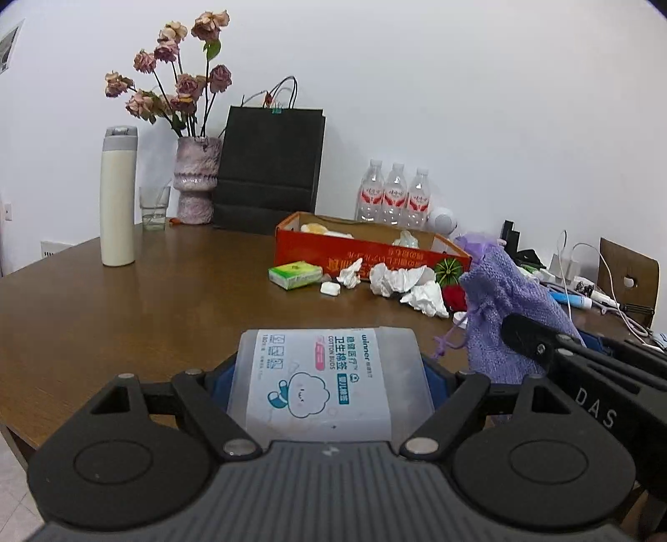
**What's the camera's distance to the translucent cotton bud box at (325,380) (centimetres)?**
11.5 cm.

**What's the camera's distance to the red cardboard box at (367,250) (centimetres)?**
48.5 cm.

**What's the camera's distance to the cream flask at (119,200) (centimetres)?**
39.1 cm.

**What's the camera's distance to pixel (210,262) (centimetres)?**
50.0 cm.

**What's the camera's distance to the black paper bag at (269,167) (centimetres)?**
71.8 cm.

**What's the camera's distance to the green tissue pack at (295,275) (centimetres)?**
43.5 cm.

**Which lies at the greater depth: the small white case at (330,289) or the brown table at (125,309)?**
The small white case.

